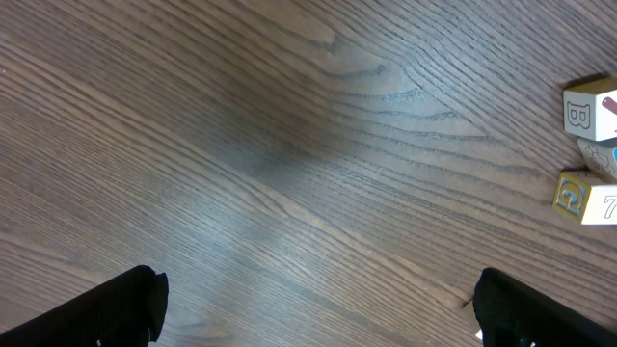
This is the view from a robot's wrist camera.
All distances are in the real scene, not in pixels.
Any idea how far the spot at pixel <205, 139> is from the spot at pixel <502, 14>? ~0.222 m
Where along the depth axis is the spot at pixel <556, 267>, counting from the camera? I'd say 0.267 m.
Depth reading at the spot at pixel <502, 14>? About 0.202 m from the camera.
Between the spot at pixel <356, 233> and the spot at pixel <218, 45>, what's closest to the camera? That's the spot at pixel <218, 45>.
Which sits closer to the camera, the spot at pixel <189, 256> or the spot at pixel <358, 142>, in this frame? Pretty sure it's the spot at pixel <358, 142>.
Are the camera and the spot at pixel <205, 139> separated by more than 0.1 m? Return a boolean. true
